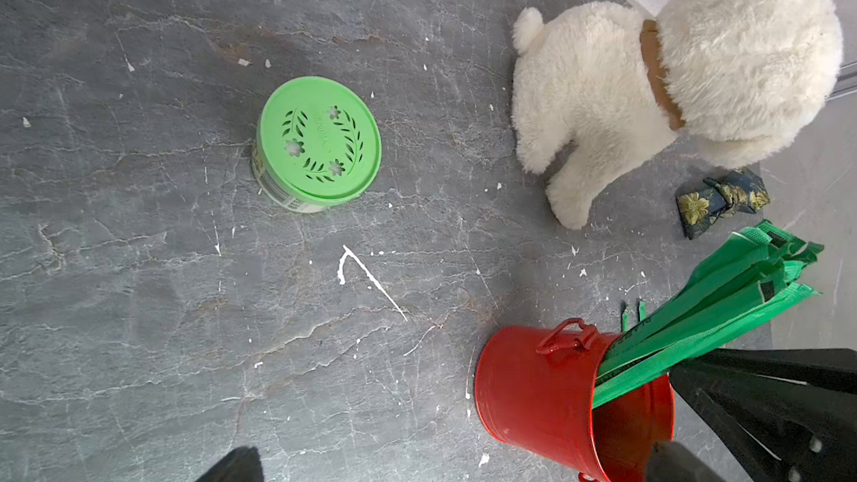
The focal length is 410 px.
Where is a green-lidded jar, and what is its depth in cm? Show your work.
Location: (317, 142)
Edge pixels: (255, 134), (381, 158)
Size in the image = √((381 - 255)² + (158 - 134)²) = 128 px
Actual size ≈ 6.8 cm
Depth = focal length × actual size / size in the image = 410 × 6.8 / 128 = 21.8 cm
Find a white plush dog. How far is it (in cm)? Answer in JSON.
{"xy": [660, 66], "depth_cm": 30.6}
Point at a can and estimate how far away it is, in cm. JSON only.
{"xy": [535, 393], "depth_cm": 27.1}
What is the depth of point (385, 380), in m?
0.285
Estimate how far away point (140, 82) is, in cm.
22.2
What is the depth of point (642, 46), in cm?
31.2
